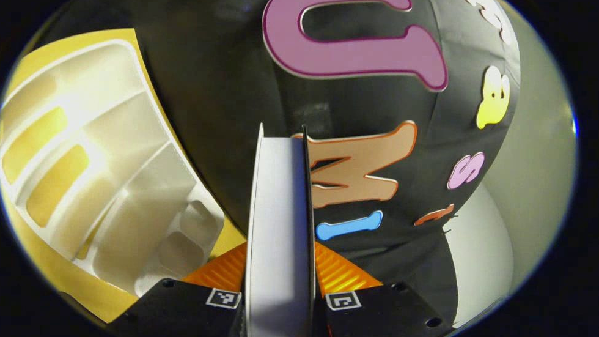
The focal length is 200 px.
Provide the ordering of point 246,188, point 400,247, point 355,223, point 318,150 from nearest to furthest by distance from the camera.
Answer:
point 318,150
point 246,188
point 355,223
point 400,247

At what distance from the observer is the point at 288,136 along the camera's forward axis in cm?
37.5

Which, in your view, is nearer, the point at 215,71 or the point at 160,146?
the point at 160,146

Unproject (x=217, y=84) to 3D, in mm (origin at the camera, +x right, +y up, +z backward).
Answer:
(-141, 165, -289)

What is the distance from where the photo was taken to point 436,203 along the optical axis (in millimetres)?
634

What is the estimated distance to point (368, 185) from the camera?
1.623 ft

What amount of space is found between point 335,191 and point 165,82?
491mm

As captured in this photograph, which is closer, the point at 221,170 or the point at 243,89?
the point at 243,89

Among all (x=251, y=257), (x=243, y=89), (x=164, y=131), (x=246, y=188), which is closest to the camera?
(x=251, y=257)

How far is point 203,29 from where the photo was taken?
0.21 meters

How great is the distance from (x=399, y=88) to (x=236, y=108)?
30.7cm

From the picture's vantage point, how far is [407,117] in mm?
349

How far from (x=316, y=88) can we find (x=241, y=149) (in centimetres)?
20.9

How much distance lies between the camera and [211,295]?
62mm

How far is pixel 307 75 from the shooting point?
28.3 centimetres

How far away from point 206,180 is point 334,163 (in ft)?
1.08

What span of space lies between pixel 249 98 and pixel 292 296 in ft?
1.07

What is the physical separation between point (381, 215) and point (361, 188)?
0.761ft

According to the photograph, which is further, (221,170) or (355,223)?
(355,223)

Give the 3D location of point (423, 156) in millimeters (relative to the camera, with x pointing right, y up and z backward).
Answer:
(322, 31, -435)

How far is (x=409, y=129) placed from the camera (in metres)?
0.37

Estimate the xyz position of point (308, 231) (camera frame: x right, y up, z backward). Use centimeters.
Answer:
(0.6, -4.1, -10.8)

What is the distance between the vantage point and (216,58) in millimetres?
253
